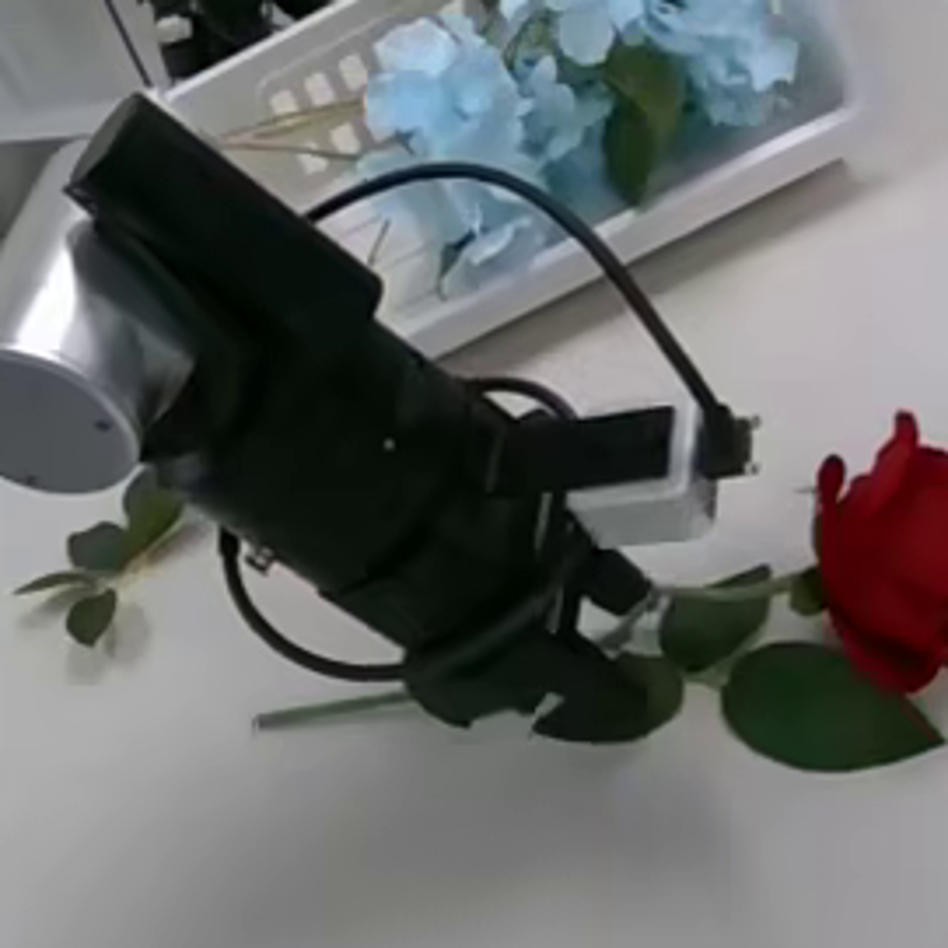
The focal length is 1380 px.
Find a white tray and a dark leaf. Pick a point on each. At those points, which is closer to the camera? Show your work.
White tray: at (827, 113), depth ≈ 71.0 cm
Dark leaf: at (781, 704), depth ≈ 49.3 cm
Comparison: 49.3 < 71.0
Closer: dark leaf
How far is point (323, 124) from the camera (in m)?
0.917
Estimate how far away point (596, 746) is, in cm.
51.7
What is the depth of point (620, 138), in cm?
72.3
